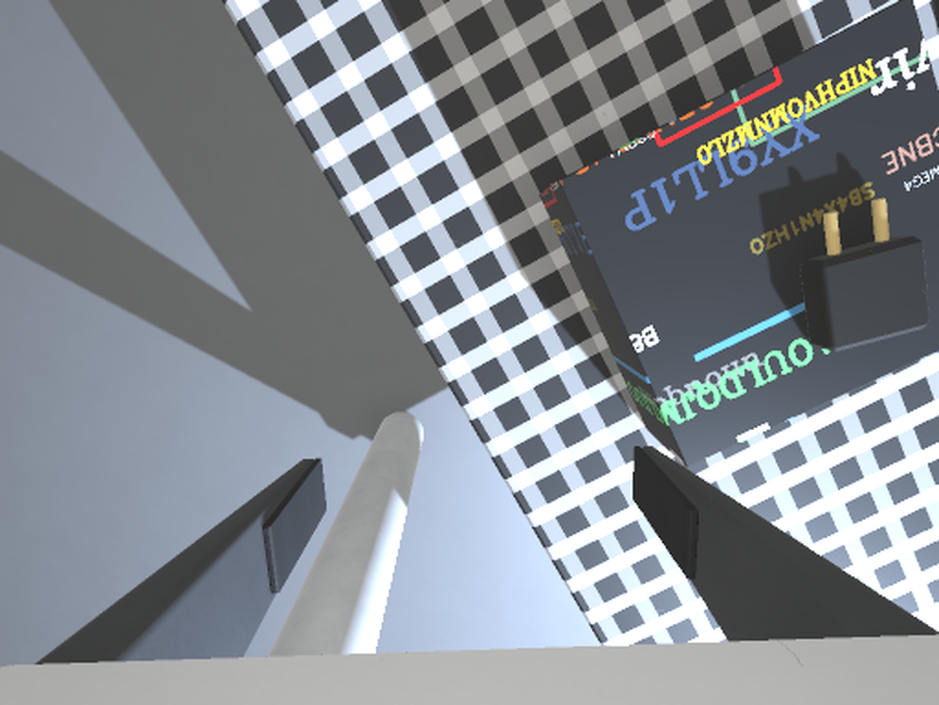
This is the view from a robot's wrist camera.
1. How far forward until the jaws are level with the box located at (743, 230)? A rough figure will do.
7 cm
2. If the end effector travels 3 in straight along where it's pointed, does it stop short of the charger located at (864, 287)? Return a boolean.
False
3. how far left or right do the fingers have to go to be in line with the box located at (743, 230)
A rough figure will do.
Right 11 cm
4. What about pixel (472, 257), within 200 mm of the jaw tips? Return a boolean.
True
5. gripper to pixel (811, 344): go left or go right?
Right
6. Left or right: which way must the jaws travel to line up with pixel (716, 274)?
Right
